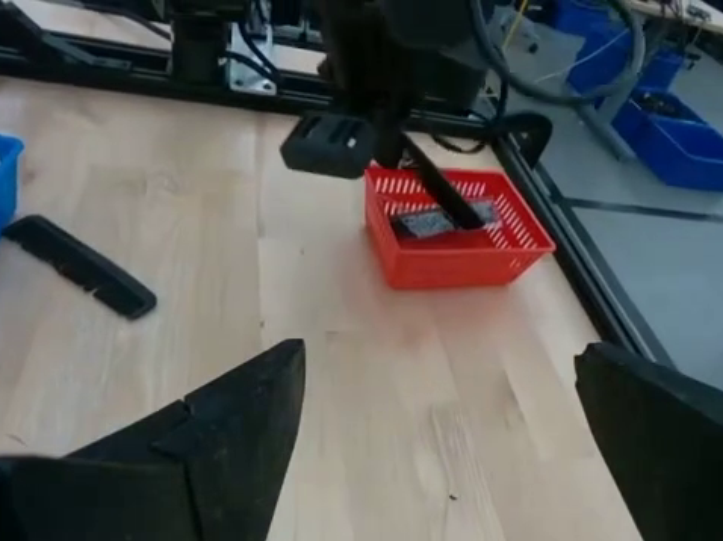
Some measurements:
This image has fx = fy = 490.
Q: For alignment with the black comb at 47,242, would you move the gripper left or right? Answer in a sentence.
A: In this image, the black comb at 47,242 sits on the gripper's left.
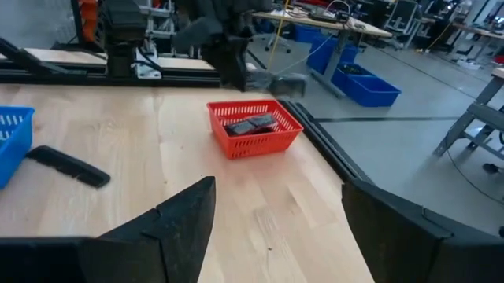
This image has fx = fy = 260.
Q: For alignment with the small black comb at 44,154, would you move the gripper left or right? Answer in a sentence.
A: In this image, the small black comb at 44,154 sits on the gripper's left.
